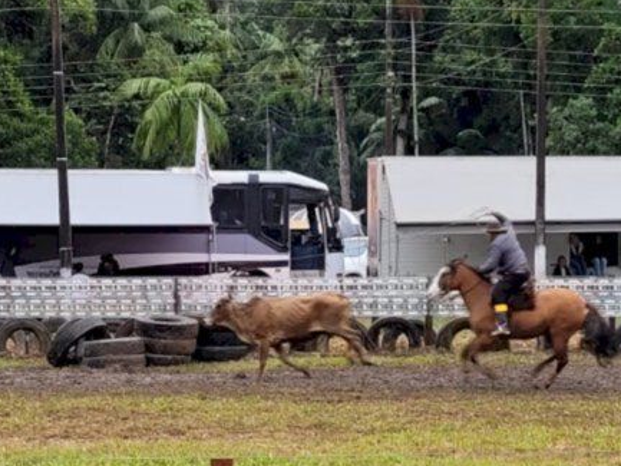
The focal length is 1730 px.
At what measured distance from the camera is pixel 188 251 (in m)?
41.6

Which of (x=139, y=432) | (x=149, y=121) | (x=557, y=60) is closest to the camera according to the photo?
(x=139, y=432)

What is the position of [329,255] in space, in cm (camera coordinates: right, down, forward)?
(48, 59, 4476)

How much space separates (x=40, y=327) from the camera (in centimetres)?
2668

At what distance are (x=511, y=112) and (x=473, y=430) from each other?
2318 inches

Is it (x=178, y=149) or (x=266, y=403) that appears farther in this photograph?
(x=178, y=149)

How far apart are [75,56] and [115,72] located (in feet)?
6.03

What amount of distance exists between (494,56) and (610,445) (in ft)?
190

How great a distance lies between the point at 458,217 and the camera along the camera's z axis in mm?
44055

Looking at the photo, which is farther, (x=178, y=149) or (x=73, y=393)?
(x=178, y=149)

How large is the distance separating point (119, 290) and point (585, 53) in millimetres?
45104

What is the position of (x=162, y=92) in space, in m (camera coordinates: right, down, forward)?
(-5.19, -4.93, 61.04)

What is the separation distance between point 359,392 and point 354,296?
329 inches

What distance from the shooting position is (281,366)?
2413 cm

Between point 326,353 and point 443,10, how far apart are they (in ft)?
163

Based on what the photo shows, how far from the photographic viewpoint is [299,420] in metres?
17.6

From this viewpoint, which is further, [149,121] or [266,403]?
[149,121]

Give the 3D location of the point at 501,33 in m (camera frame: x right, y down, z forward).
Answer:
(7.82, -8.18, 72.69)

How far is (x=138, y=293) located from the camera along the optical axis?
1133 inches

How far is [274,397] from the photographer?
19.8 meters

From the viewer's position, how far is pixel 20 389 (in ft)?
68.0

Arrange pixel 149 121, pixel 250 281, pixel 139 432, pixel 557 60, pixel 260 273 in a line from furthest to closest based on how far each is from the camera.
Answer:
pixel 557 60 > pixel 149 121 > pixel 260 273 > pixel 250 281 > pixel 139 432

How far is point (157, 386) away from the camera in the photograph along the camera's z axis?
21.2 m
